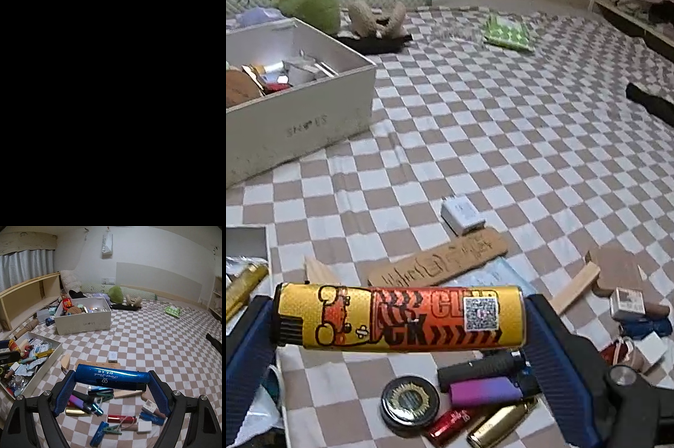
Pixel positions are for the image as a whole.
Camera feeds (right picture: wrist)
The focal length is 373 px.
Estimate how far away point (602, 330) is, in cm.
35.0
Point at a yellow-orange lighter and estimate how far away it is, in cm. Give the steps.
Pixel: (399, 317)
Edge pixels: (399, 352), (400, 287)
Size in pixels = √((400 - 399)² + (352 - 287)²) = 65 px
Actual size ≈ 2.0 cm
Distance = focal length · actual size / size in pixels = 373 · 2.0 / 65 = 11.5 cm
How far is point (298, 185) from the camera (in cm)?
47.9
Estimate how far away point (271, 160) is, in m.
0.489
